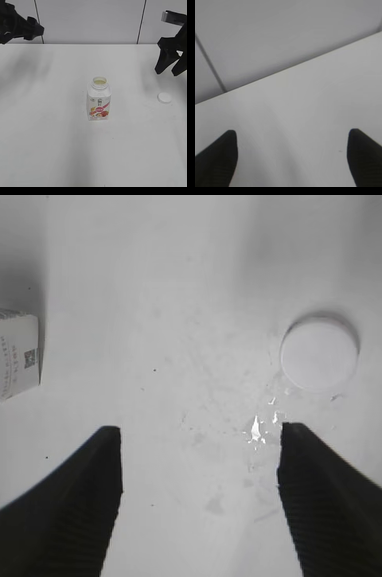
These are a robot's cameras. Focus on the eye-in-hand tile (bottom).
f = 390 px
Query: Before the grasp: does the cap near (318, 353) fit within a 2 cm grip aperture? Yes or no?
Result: no
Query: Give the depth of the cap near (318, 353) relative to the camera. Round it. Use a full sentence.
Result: The cap near (318, 353) has a depth from the camera of 21 cm.
